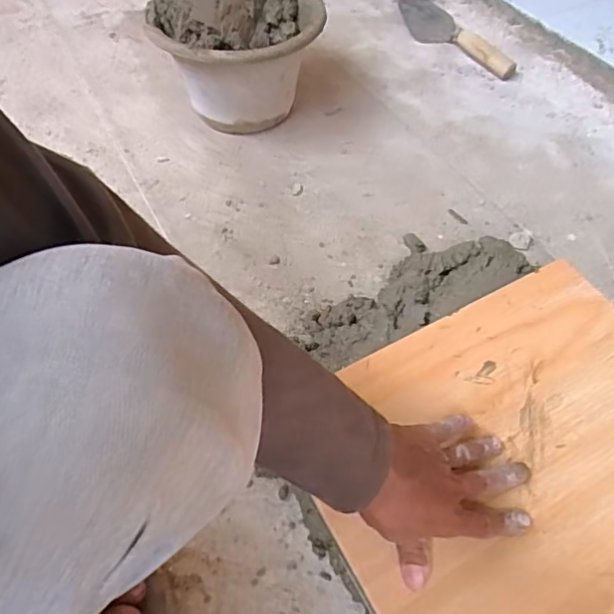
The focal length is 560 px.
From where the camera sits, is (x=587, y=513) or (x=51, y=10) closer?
(x=587, y=513)

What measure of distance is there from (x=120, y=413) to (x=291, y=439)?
0.199 meters

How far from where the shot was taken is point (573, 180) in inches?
31.12

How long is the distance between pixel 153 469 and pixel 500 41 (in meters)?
1.095

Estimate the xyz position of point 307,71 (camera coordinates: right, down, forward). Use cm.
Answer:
(0.1, -41.0, 94.4)

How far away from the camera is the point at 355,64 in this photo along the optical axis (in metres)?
0.965

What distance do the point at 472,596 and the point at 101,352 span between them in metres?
0.415

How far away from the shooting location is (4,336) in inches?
6.57

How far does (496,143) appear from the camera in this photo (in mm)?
840

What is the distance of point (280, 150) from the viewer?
0.830m

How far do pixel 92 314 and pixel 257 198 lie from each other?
0.622 metres

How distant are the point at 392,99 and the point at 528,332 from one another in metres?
0.481

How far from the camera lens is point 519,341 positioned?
1.951 feet

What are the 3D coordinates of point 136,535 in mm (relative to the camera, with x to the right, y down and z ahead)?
(-53, 71, 178)

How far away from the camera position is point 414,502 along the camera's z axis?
1.359ft

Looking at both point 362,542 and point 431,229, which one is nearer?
point 362,542

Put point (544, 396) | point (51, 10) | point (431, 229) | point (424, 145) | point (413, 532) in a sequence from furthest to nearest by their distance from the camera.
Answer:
1. point (51, 10)
2. point (424, 145)
3. point (431, 229)
4. point (544, 396)
5. point (413, 532)

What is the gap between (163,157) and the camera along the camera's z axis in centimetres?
84.4

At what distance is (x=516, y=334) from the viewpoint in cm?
60.0

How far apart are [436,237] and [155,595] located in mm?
511

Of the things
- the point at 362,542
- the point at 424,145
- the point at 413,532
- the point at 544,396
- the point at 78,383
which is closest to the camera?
the point at 78,383

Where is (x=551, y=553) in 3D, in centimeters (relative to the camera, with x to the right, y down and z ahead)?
(20.4, 20.5, 47.5)

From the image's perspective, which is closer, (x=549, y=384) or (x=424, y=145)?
(x=549, y=384)
